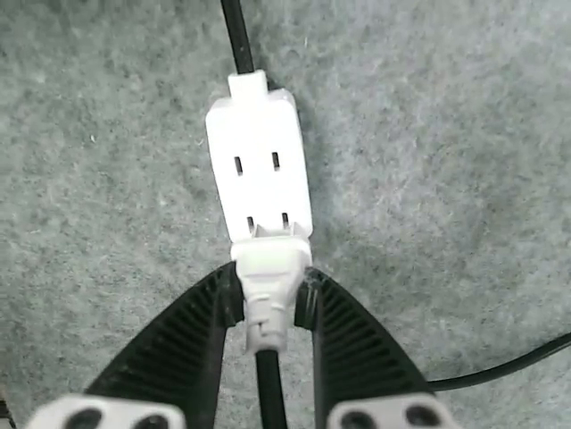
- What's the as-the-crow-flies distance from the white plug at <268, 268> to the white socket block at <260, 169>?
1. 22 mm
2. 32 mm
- 2.
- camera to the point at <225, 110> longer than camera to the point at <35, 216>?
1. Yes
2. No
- 2.
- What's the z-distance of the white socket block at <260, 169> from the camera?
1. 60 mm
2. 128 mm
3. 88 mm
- 2.
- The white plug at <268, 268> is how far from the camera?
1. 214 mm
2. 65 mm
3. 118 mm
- 3.
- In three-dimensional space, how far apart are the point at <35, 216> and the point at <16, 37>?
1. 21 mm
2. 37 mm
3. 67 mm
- 3.
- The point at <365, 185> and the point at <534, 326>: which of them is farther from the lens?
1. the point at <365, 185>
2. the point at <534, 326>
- 2.
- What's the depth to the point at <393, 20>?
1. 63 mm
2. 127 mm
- 2.
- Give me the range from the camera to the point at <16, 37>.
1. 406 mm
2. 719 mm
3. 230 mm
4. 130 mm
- 4.
